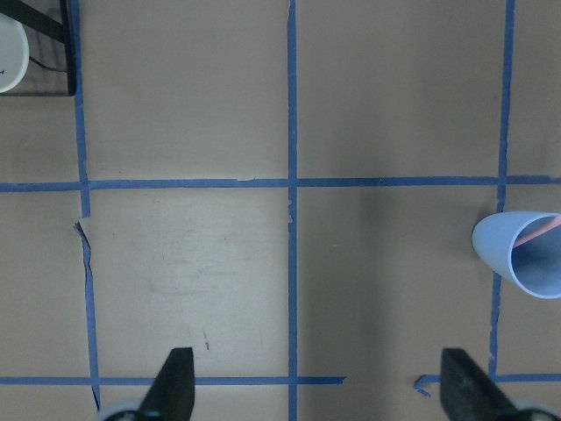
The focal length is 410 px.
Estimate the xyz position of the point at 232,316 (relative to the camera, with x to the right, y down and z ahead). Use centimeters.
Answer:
(-6.2, 12.7, 48.5)

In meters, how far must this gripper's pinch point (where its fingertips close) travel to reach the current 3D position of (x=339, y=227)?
0.319

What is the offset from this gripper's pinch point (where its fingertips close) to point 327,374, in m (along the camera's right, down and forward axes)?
(0.040, 0.141, 0.331)

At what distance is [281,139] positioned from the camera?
0.462 m

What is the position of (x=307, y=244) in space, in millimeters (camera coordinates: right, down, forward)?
(27, 40, 475)

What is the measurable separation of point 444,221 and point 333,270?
0.141 m

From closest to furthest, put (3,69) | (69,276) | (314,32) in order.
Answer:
1. (3,69)
2. (314,32)
3. (69,276)

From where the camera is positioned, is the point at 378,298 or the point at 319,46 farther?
the point at 378,298

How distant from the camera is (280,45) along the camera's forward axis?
0.451 m

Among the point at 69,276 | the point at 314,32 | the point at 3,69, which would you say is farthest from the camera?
the point at 69,276

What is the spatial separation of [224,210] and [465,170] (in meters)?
0.281

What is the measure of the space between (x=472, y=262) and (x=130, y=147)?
42.0 centimetres

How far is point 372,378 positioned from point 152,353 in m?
0.267

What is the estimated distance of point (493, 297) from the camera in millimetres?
480

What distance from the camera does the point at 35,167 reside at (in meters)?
0.467

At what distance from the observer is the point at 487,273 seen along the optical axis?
1.567 feet

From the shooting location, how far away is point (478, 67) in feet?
1.483

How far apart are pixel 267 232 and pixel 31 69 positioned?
322mm

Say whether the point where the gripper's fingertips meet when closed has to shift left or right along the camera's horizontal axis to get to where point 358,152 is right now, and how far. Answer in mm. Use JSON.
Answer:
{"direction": "right", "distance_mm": 72}

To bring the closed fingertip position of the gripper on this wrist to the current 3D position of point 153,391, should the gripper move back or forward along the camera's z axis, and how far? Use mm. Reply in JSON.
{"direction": "back", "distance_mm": 45}

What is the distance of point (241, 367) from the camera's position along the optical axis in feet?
1.613

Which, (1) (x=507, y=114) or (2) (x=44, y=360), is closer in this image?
(1) (x=507, y=114)

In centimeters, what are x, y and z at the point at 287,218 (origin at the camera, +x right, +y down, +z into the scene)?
(0.3, 1.0, 47.2)

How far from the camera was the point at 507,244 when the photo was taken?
38.7cm

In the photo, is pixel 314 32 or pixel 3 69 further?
pixel 314 32

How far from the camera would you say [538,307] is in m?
0.481

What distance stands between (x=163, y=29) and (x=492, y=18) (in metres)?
0.364
